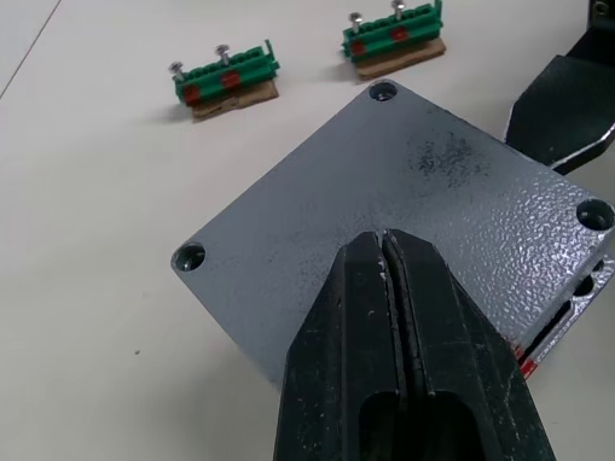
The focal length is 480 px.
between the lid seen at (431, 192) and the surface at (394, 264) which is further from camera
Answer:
The lid seen at (431, 192)
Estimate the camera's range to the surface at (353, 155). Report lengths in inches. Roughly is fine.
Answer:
5in
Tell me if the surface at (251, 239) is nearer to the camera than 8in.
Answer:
Yes
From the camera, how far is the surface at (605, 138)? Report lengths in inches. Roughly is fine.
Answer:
5in
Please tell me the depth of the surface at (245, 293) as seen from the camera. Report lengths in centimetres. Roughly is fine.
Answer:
11cm
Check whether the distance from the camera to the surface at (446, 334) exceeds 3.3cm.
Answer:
Yes
